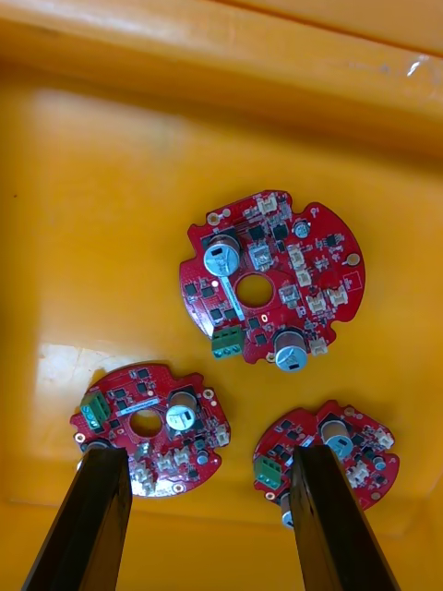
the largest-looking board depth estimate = 18.1 cm
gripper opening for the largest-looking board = 9.1 cm
